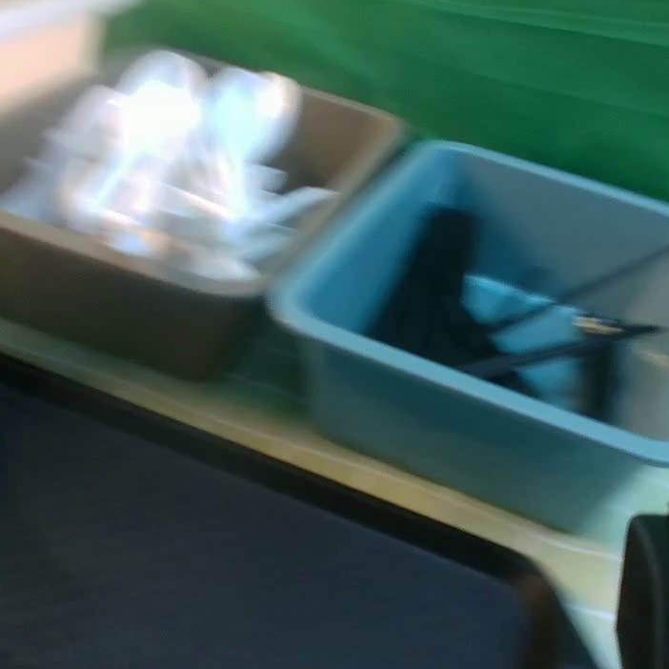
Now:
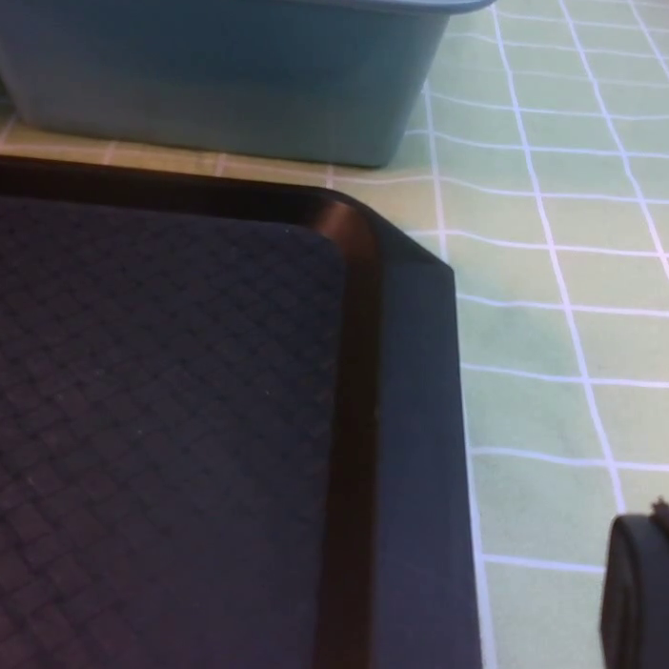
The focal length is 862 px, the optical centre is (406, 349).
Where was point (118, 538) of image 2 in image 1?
out of view
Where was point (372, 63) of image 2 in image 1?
[590, 471]
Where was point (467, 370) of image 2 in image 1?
out of view
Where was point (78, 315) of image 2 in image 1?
[320, 622]
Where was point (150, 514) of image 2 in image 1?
out of view
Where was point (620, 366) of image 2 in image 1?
out of view
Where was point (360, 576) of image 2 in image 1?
out of view
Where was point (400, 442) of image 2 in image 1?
out of view
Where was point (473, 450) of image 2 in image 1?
out of view
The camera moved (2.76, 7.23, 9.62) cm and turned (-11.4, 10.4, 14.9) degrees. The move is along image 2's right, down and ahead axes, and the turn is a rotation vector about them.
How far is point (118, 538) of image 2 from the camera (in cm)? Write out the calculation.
In image 1: out of view, so can't triangulate
Depth ≈ 24.4 cm
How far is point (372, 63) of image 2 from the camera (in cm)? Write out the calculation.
In image 1: (590, 471)
Lens distortion: small
Without the rotation = (590, 471) rotated by (11.4, -10.4, -14.9) degrees = (434, 269)
Shift in y = 269 - 63 = 206 px
Pixels from centre = 269 - 349 = -80 px
Depth = (focal length · move down - pixels from centre · move ahead) / shift = (862 · 7.23 - (-80) · 9.62) / 206 = (6232.26 - (-769.6)) / 206 = 7001.86 / 206 = 34.0 cm
